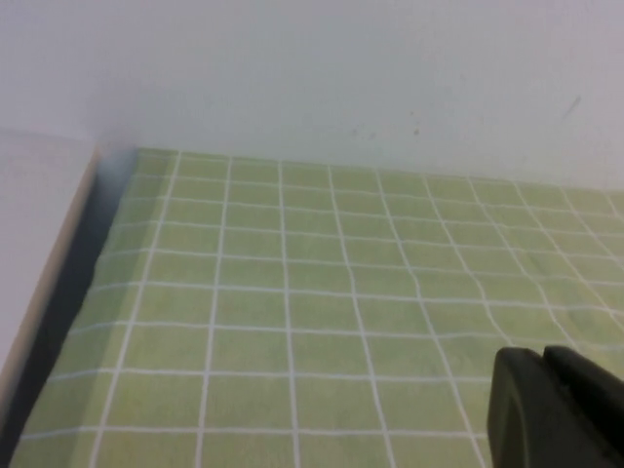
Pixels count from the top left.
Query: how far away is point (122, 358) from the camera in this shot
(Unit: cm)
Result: 35.5 cm
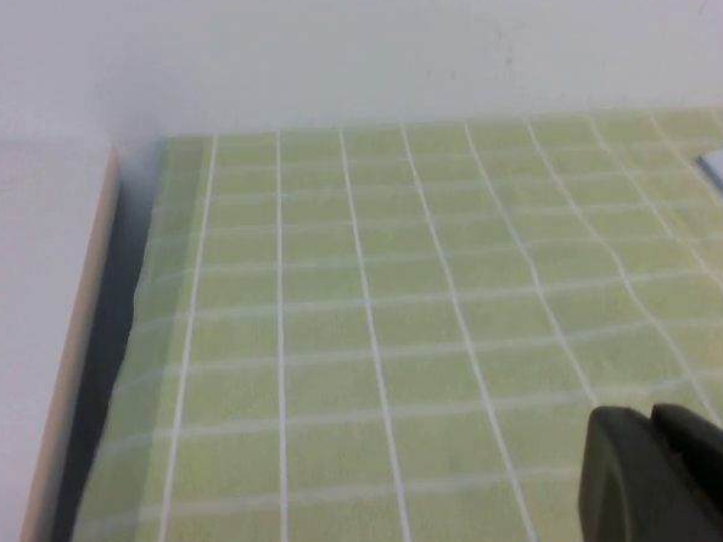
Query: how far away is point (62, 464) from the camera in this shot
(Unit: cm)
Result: 36.2 cm
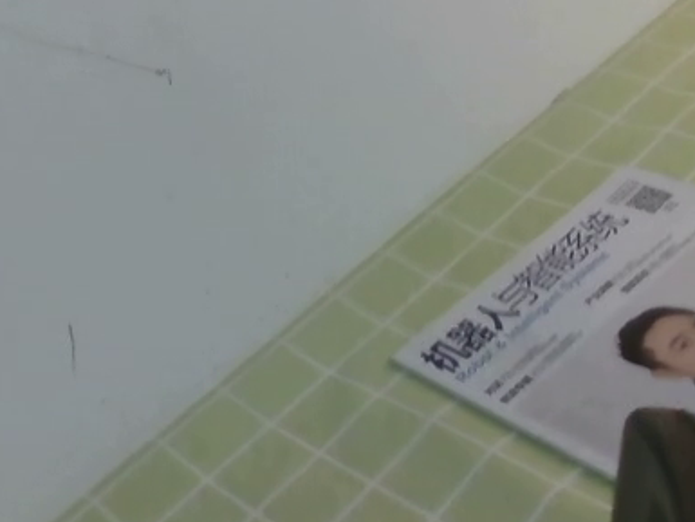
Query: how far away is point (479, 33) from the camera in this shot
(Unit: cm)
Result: 73.4 cm
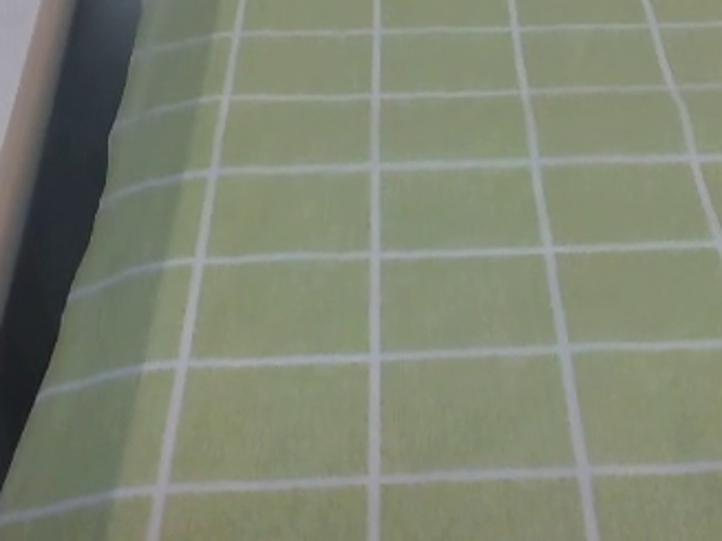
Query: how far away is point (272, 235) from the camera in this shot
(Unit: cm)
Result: 40.1 cm
